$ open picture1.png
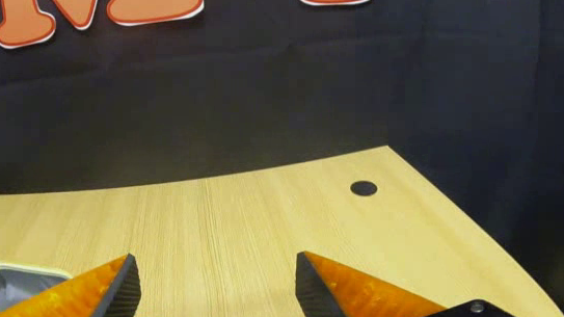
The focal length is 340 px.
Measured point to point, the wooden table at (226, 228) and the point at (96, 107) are 0.329 metres apart.
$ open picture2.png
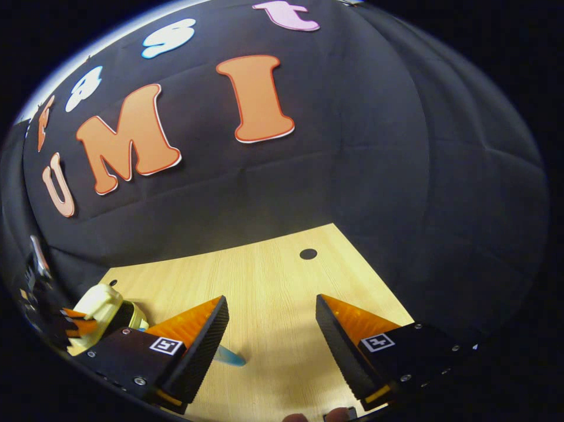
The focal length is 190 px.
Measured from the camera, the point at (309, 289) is 0.417 metres away.
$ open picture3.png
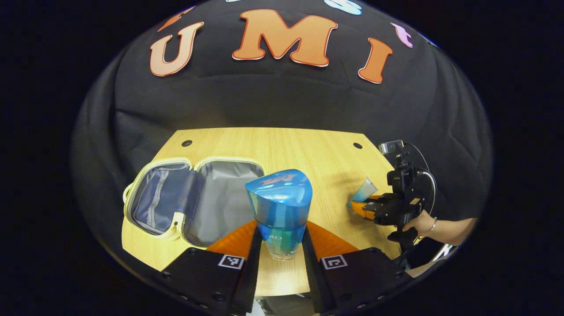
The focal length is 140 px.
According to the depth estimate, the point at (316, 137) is 0.717 metres from the camera.
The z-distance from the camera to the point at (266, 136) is 0.680 metres.
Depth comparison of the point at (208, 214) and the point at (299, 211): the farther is the point at (208, 214).
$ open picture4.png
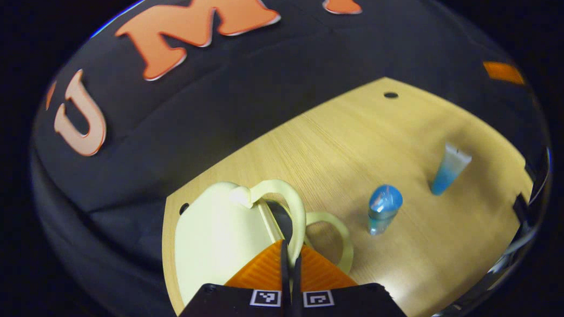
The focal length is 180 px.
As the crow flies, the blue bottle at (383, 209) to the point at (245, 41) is 0.401 metres.
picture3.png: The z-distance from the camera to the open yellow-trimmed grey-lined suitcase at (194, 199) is 0.331 metres.
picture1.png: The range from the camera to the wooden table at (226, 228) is 0.548 metres.
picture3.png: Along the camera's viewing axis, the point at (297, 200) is 0.089 metres out.
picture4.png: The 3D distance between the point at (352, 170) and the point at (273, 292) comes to 0.355 metres.
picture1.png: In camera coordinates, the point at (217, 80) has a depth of 0.542 metres.
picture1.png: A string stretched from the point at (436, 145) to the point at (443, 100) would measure 0.137 metres.
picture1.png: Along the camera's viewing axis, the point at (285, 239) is 0.527 metres out.
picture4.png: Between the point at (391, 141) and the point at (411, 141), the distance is 0.058 metres.
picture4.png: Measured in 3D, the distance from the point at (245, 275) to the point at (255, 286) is 0.014 metres.
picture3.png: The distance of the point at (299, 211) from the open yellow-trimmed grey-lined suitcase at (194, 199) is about 0.363 metres.
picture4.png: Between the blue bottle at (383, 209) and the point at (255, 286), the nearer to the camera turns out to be the point at (255, 286).
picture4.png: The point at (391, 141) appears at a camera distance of 0.380 metres.
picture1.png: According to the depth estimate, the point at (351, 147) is 0.746 metres from the camera.
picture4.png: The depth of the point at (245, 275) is 0.078 metres.
